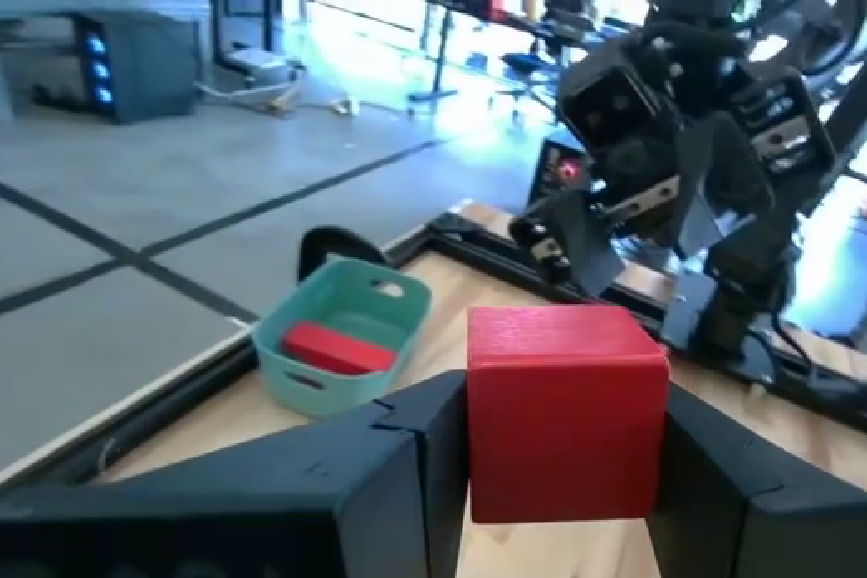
Jaw opening for the blue bin at <356, 298>? Tell me briefly. About 113 mm across.
will need to grip the red block at <567, 379>, how wide is it
Answer in a sentence. I'd estimate 31 mm.
Any idea how far the red block at <567, 379> is from the blue bin at <356, 298>? Answer in a sentence. It's about 469 mm.
The red block at <567, 379> and the blue bin at <356, 298>: which of them is farther from the lens? Answer in a sentence. The blue bin is farther.
